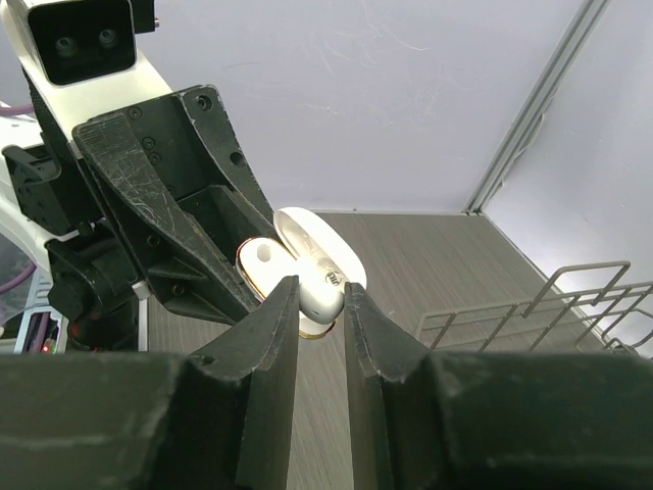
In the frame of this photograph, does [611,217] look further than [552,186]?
No

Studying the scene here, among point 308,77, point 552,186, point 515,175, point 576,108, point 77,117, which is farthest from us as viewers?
point 515,175

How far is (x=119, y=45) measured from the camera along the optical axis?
189mm

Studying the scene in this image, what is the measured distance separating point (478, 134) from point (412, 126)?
0.16 meters

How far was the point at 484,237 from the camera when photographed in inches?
32.63

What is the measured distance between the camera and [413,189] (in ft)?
2.86

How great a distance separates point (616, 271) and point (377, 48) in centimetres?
55.2

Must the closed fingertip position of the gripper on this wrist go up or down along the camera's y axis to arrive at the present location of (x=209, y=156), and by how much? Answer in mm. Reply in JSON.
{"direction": "up", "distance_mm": 61}

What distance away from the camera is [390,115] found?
2.401 feet

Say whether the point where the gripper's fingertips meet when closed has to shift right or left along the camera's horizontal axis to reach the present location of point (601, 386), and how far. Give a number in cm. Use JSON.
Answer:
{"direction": "right", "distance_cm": 2.5}

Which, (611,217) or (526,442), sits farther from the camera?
(611,217)

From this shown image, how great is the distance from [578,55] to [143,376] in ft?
3.00

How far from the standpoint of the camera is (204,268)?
0.577ft

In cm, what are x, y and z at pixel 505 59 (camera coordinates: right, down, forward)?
(32.4, -33.7, 72.2)

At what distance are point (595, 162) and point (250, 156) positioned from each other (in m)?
0.62

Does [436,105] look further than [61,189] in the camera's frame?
Yes

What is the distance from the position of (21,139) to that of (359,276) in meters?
0.31

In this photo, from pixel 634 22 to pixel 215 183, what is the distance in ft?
2.55

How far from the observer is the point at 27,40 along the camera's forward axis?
0.17 meters

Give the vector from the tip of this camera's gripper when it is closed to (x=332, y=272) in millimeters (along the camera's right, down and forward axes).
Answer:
(4, -7, 11)

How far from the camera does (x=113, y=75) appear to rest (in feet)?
0.65

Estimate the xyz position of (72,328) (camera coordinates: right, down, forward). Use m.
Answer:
(-0.254, 0.083, 0.394)

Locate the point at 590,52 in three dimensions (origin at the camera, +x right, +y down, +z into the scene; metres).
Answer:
(0.468, -0.343, 0.706)

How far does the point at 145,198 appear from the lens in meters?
0.18

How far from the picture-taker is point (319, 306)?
14.4 centimetres

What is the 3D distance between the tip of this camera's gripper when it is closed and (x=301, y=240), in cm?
2.9

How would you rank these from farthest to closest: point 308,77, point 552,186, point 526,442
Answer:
point 552,186 > point 308,77 > point 526,442
